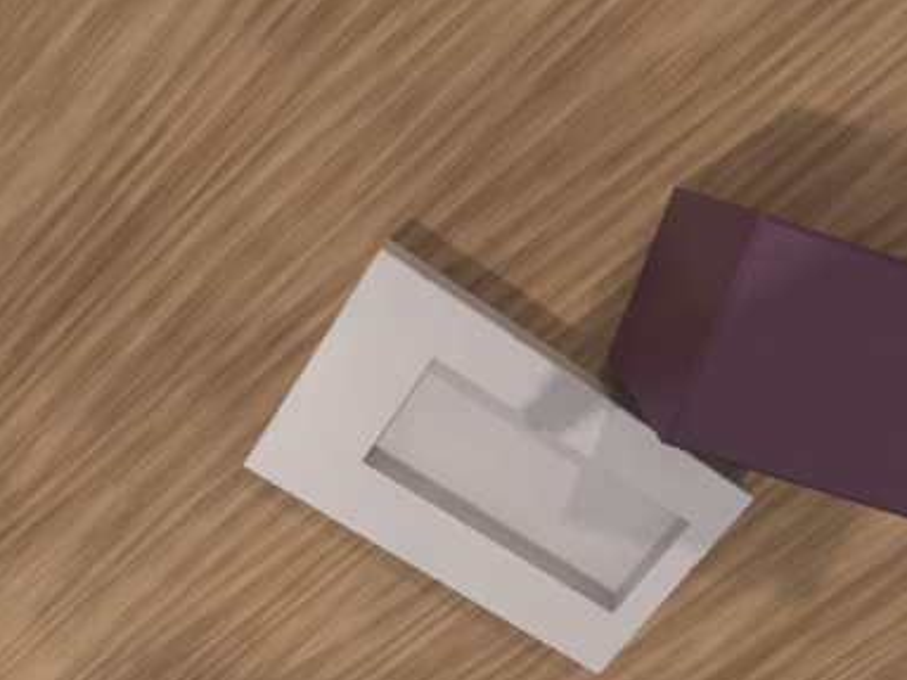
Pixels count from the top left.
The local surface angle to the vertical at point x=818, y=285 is 90 degrees.
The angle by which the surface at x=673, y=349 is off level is 90 degrees.
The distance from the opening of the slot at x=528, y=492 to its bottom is 0.7 cm.
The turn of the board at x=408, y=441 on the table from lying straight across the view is 34 degrees.
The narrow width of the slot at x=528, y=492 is 3.1 cm.
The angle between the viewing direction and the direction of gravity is 15 degrees.
